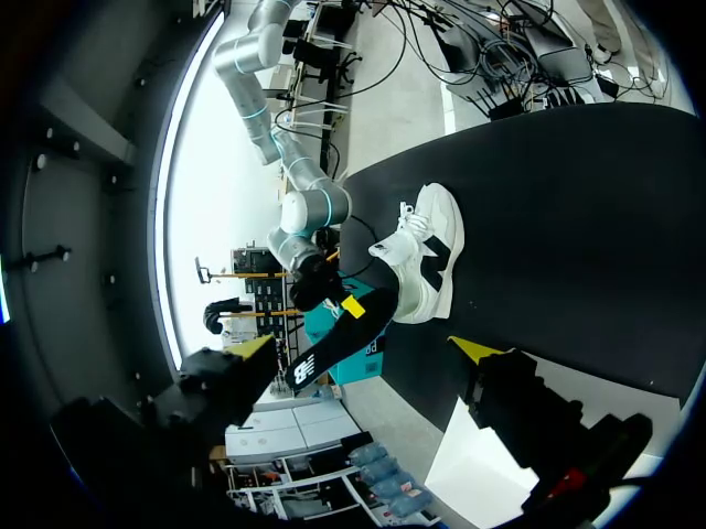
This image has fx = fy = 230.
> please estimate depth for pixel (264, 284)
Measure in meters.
2.89 m
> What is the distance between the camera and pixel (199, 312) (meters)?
2.85 m
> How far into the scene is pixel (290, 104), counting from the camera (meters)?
2.69 m
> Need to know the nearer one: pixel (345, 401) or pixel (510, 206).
pixel (510, 206)
